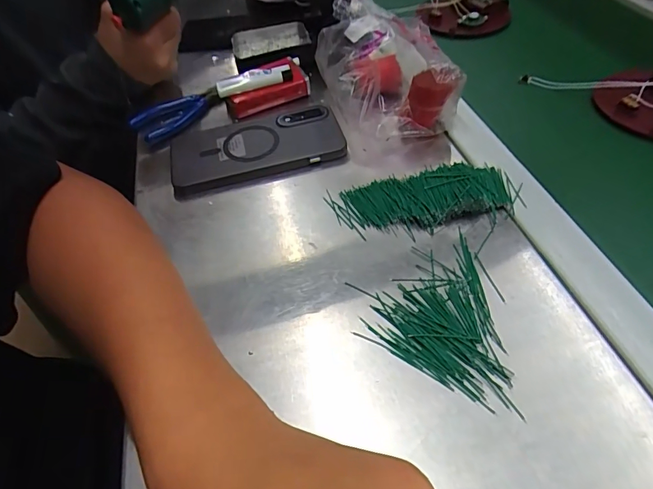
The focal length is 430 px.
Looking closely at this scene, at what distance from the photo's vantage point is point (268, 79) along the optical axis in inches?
17.70

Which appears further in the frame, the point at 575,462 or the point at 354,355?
the point at 354,355

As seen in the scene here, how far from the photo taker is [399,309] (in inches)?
11.45

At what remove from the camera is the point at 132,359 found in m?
0.200

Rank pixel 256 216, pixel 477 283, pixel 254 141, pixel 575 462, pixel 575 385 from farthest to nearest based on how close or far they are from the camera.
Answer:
pixel 254 141
pixel 256 216
pixel 477 283
pixel 575 385
pixel 575 462

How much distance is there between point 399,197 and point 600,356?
6.92 inches

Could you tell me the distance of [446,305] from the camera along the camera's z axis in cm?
28.8

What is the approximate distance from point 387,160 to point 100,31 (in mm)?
333

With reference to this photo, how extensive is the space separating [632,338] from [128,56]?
513 millimetres

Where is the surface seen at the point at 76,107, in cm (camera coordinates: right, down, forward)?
(-28.6, -15.7, 48.8)

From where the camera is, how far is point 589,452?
0.225m

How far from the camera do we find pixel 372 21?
40.7 centimetres

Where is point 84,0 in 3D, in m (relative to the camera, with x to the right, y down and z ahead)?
(-0.351, -0.353, 0.617)

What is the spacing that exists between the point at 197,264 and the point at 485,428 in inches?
9.07

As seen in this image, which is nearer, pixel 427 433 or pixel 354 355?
pixel 427 433

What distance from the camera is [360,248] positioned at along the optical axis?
332 mm

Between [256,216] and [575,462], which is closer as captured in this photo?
[575,462]

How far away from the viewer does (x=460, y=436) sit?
236 millimetres

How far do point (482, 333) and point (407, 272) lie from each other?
0.066 metres

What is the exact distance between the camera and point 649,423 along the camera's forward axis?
0.764ft

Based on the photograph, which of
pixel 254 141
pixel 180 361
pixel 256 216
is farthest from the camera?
pixel 254 141

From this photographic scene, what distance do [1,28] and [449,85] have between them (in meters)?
0.516

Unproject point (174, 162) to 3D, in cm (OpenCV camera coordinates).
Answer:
(-14.3, -7.7, 40.0)
